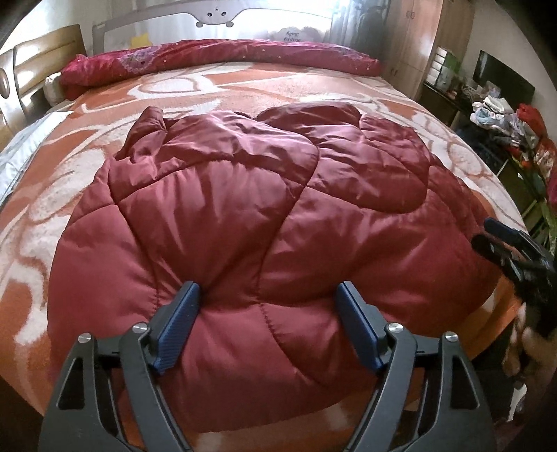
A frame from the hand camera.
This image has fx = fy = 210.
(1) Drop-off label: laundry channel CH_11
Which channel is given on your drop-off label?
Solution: The drop-off label gives channel CH_11.
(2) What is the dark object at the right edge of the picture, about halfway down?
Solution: It is a black robotic-looking hand with several fingers.
(3) Is the point at [243, 321] further back in the scene than the point at [251, 145]?
Solution: no
(4) how far between the point at [88, 180] and the point at [251, 145]
Solution: ~31.9 cm
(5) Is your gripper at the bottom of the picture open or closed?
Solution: The gripper is open, with its two dark jaws spread apart.
(6) Say how far the point at [243, 321] is from the rolled red quilt at [216, 58].
Solution: Around 107.3 cm, point to point.
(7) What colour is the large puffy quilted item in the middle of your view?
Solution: Dark red
